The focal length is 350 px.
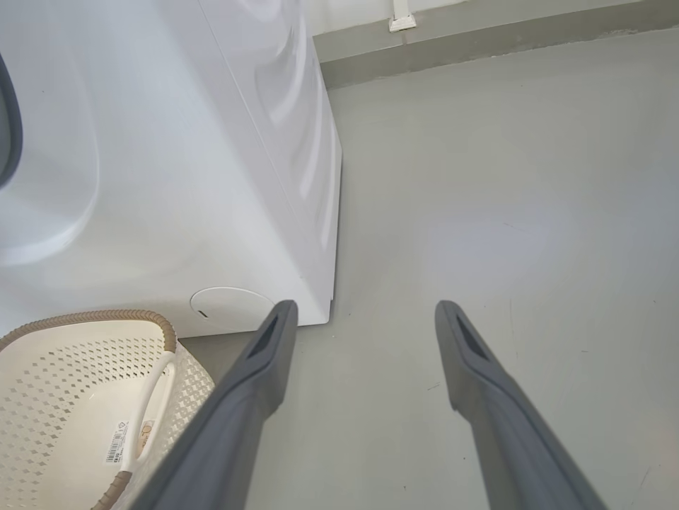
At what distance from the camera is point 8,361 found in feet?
1.382

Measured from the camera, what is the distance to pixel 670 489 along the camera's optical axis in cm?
26.8

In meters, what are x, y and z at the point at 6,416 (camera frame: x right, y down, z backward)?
(-0.402, 0.195, -0.416)

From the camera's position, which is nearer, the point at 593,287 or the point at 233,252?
the point at 233,252

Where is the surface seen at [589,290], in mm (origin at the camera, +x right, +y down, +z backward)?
(298, 42, -398)

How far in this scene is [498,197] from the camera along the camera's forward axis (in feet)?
1.717

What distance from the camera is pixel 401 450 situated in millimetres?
351

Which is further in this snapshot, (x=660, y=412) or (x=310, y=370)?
(x=310, y=370)

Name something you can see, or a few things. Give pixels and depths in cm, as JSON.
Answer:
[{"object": "round filter cap", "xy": [228, 306], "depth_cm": 42.2}, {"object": "washing machine", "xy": [186, 176], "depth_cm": 26.8}]

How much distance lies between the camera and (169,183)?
0.898 ft

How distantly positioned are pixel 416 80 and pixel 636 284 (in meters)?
0.637

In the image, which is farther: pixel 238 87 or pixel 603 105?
pixel 603 105

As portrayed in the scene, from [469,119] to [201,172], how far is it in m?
0.576

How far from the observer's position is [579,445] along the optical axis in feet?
1.013

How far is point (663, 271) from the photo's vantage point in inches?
15.22

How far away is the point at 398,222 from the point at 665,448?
1.304 ft

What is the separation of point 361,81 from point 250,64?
655 mm

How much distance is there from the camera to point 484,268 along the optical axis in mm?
455
